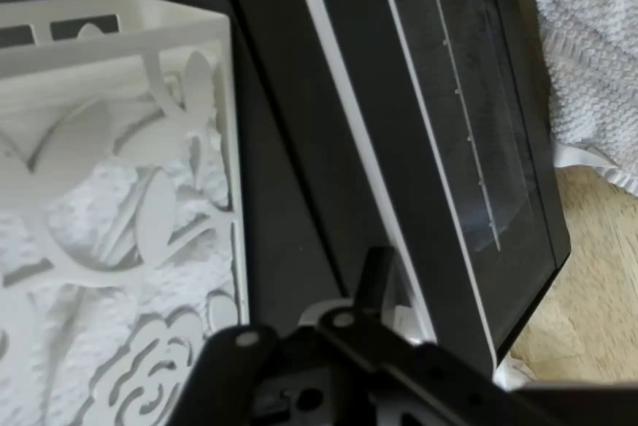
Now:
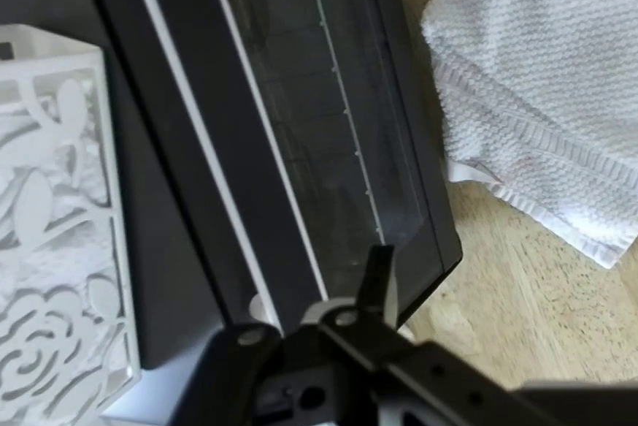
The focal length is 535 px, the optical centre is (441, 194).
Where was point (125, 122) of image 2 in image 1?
[251, 107]
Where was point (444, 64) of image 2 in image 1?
[555, 34]
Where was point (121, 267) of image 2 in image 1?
[240, 280]
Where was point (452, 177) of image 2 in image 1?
[559, 163]
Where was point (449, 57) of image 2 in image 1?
[565, 24]
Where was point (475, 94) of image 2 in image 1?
[591, 67]
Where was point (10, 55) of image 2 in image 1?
[116, 30]
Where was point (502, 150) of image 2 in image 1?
[621, 130]
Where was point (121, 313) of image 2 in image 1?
hidden
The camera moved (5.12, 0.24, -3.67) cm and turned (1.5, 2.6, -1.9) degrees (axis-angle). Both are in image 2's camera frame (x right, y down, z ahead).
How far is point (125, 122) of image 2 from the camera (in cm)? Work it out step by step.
Match in image 1: (251, 107)
Lens distortion: small
Without the rotation = (251, 107) rotated by (-1.5, -2.6, 1.9) degrees = (227, 113)
Shift in x = 227 − 125 = 102 px
Pixels from centre = 227 − 441 = -214 px
Depth = (focal length × move right − pixels from centre × move ahead) ÷ shift = (535 × 5.12 − (-214) × (-3.67)) ÷ 102 = (2739.2 − 785.38) ÷ 102 = 1953.82 ÷ 102 = 19.2 cm
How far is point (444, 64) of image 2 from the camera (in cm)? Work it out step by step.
Match in image 1: (555, 34)
Lens distortion: small
Without the rotation = (555, 34) rotated by (-1.5, -2.6, 1.9) degrees = (534, 54)
Shift in x = 534 − 444 = 90 px
Pixels from centre = 534 − 441 = 93 px
Depth = (focal length × move right − pixels from centre × move ahead) ÷ shift = (535 × 5.12 − 93 × (-3.67)) ÷ 90 = (2739.2 − (-341.31)) ÷ 90 = 3080.51 ÷ 90 = 34.2 cm
